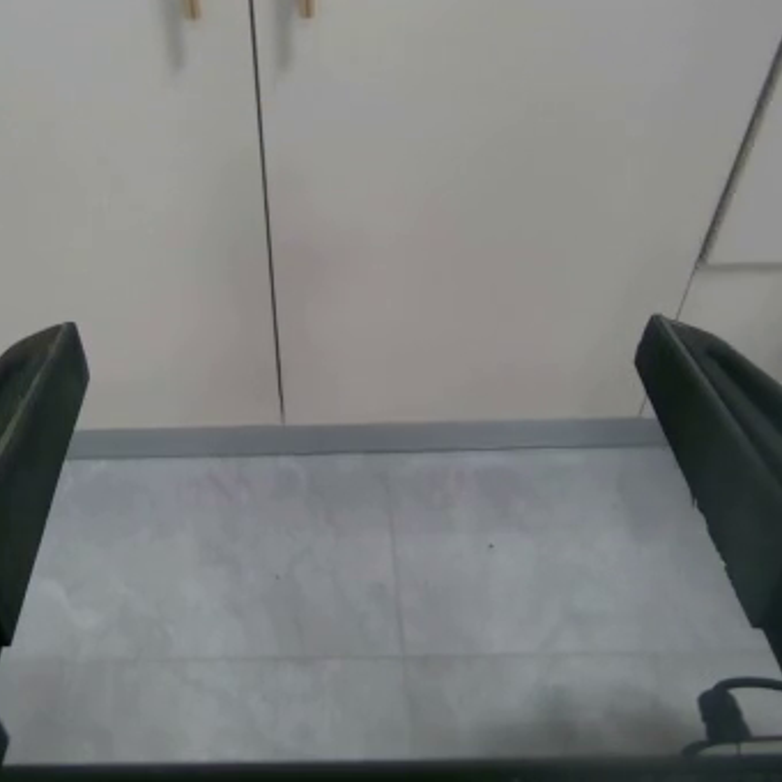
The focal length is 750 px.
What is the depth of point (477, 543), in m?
0.91
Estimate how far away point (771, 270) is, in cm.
75.4
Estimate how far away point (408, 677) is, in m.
0.79
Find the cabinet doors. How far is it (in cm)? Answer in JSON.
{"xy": [497, 162], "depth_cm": 66.4}
